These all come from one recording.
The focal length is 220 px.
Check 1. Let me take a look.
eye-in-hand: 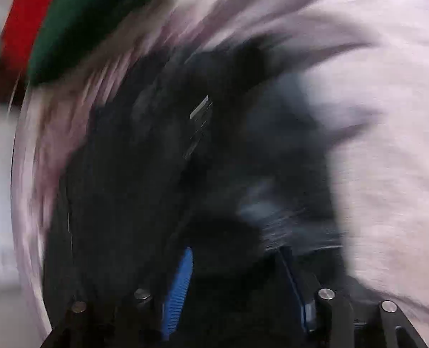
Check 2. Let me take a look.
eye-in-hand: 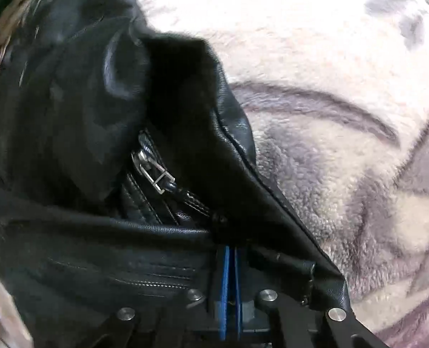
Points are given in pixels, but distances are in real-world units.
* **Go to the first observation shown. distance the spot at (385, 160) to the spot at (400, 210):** 2.5 centimeters
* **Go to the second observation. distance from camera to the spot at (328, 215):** 9.7 centimeters
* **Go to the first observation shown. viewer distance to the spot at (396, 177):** 7.6 centimeters
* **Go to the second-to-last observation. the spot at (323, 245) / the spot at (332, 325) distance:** 4.3 centimeters
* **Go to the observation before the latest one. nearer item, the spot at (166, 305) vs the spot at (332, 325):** The spot at (332, 325)
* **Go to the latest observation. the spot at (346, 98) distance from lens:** 9.6 centimeters
